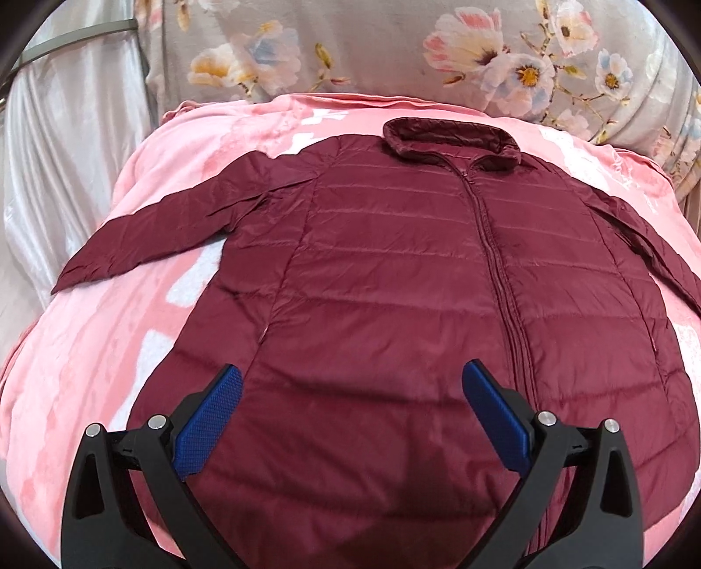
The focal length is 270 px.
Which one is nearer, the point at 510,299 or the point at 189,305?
the point at 510,299

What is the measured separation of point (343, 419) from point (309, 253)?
5.51 inches

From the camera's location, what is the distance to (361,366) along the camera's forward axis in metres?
0.150

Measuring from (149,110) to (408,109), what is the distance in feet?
2.093

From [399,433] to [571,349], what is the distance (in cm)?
13.4

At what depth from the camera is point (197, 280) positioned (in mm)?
236

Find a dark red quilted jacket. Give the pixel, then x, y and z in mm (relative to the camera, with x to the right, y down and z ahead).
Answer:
[394, 285], at (32, 1, 192)

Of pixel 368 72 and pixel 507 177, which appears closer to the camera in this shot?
pixel 507 177

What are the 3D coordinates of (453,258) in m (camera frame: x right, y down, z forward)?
(0.084, -0.020, 0.209)

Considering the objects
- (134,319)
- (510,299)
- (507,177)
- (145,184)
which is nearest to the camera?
(510,299)

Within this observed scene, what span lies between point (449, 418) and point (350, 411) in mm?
53

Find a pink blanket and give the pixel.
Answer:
(110, 350)

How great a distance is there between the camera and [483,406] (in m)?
0.086

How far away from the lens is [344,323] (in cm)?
17.2

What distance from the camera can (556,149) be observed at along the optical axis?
42.0 cm

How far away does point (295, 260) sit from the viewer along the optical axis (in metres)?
0.220

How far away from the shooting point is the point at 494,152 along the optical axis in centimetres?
38.3

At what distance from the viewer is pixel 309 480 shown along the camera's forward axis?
102 mm

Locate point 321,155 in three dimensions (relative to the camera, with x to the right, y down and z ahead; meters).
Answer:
(-0.043, -0.194, 0.374)
